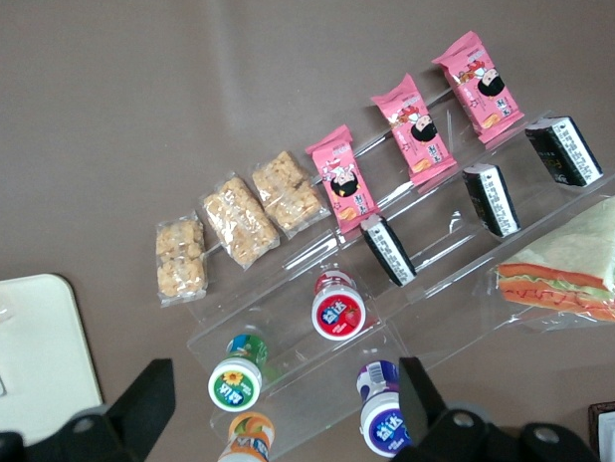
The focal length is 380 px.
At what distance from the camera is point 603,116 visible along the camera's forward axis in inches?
19.84

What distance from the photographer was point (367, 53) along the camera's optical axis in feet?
1.66

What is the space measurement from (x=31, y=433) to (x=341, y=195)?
0.62m

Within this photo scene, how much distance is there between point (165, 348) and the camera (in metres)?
0.59

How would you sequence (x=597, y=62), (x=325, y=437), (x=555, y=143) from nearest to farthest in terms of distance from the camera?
1. (x=555, y=143)
2. (x=597, y=62)
3. (x=325, y=437)

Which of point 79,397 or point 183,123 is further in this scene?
point 79,397

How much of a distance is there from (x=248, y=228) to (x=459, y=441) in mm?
440

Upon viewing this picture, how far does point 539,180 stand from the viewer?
20.04 inches

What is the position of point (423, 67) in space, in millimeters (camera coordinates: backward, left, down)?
(-505, -155, -218)

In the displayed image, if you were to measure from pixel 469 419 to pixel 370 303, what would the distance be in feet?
1.54

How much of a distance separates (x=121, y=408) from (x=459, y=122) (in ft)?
1.69

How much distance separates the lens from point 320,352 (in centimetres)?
57.5

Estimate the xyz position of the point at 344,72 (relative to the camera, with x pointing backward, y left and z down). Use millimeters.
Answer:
(-512, -50, -213)

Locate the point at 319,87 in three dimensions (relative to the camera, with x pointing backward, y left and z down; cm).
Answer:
(-51.6, -1.7, -19.4)

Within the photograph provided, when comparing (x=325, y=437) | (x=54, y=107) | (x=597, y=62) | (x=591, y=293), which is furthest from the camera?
(x=325, y=437)

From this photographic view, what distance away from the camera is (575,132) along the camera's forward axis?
367 millimetres

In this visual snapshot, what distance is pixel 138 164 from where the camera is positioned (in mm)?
545

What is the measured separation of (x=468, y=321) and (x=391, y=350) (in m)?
0.12

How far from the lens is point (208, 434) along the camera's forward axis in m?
0.61

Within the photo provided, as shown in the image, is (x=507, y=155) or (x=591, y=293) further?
(x=507, y=155)

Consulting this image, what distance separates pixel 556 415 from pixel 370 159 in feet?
1.58

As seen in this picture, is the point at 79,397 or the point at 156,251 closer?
the point at 156,251

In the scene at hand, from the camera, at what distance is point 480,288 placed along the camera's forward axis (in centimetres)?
54.5
